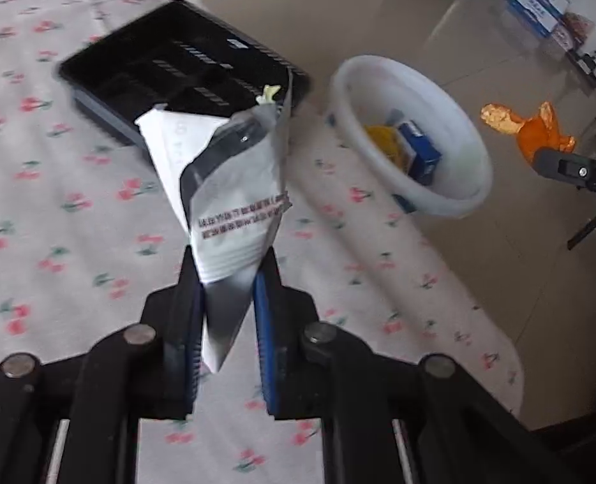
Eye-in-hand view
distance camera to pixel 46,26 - 8 inches.
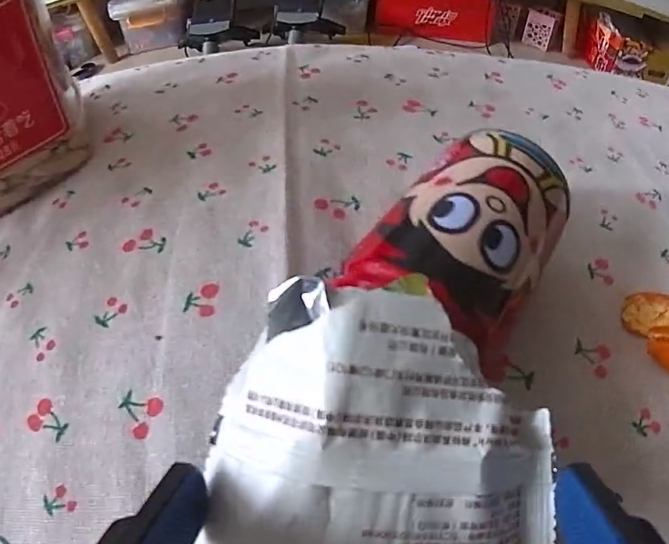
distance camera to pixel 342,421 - 4 inches.
